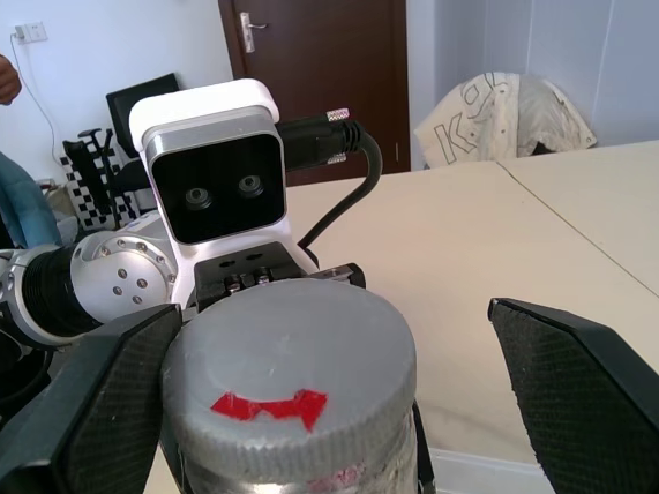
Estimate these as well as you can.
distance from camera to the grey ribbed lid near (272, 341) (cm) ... 8.7
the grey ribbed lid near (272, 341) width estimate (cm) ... 4.6
